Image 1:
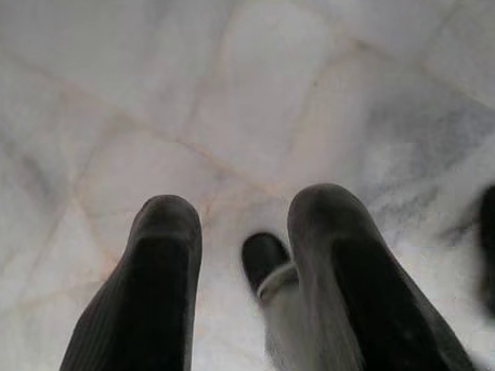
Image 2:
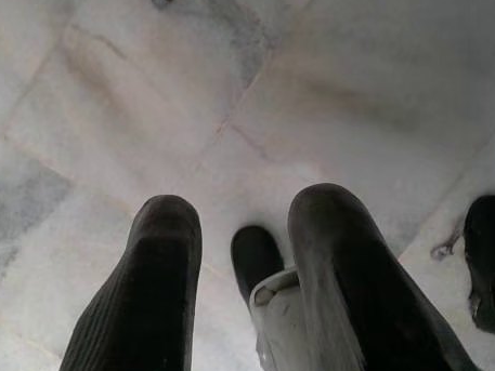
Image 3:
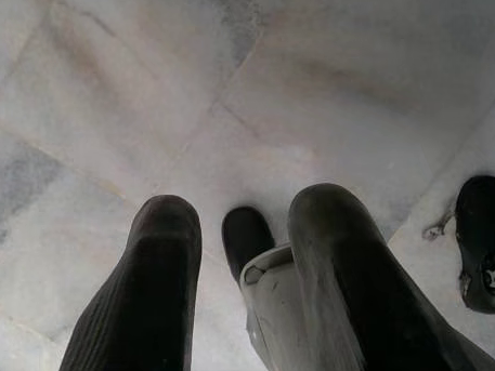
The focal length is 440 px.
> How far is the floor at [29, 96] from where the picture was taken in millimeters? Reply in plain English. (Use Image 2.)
Close to 641 mm.
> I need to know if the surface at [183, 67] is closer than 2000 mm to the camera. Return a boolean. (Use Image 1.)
True
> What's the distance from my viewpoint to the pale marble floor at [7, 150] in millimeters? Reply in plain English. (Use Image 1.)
The pale marble floor at [7, 150] sits about 641 mm away.
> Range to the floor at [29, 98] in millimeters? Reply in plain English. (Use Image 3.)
The depth is 622 mm.
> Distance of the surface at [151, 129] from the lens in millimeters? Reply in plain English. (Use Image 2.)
Roughly 643 mm from the viewpoint.
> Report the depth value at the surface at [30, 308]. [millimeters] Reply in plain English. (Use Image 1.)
About 636 mm.
